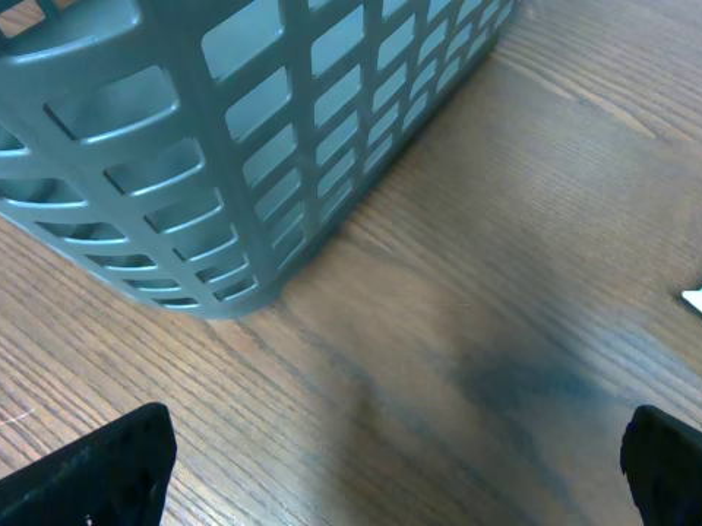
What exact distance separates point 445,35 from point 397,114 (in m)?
0.042

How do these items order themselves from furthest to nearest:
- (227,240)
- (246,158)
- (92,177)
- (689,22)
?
1. (689,22)
2. (227,240)
3. (246,158)
4. (92,177)

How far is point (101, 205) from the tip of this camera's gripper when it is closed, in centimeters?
9.5

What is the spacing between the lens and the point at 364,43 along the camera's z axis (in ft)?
0.517

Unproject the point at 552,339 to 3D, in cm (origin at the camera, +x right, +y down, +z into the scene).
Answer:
(10.6, 4.0, 24.1)

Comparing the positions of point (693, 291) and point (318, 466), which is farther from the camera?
point (693, 291)

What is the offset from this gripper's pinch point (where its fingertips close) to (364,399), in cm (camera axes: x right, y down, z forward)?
(-0.1, 3.2, 13.6)

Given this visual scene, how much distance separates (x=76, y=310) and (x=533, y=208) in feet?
0.852

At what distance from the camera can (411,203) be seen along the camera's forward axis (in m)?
0.283

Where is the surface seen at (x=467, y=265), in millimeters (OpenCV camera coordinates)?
(66, 1, 263)

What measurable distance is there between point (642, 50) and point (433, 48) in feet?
0.778

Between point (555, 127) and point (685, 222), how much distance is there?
102mm

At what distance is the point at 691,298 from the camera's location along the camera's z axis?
0.791 feet

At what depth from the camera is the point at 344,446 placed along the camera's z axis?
222 mm

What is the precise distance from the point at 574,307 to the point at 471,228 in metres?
0.072

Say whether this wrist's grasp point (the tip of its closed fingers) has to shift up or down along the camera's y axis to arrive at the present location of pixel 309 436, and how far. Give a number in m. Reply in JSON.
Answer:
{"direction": "down", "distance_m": 0.047}

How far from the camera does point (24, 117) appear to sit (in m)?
0.098

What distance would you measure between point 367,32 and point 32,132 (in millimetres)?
100

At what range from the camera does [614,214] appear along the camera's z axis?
0.904ft

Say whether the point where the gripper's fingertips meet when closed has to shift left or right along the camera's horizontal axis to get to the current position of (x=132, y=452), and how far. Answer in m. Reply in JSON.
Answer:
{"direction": "left", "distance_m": 0.048}

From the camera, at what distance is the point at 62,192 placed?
0.134 metres

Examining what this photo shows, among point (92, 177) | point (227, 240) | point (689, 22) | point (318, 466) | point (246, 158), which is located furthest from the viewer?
point (689, 22)

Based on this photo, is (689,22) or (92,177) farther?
(689,22)

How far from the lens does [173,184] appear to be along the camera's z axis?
0.130m

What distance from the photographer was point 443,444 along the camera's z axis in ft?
0.719

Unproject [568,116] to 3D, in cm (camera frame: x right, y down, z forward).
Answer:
(15.0, -10.2, 31.4)
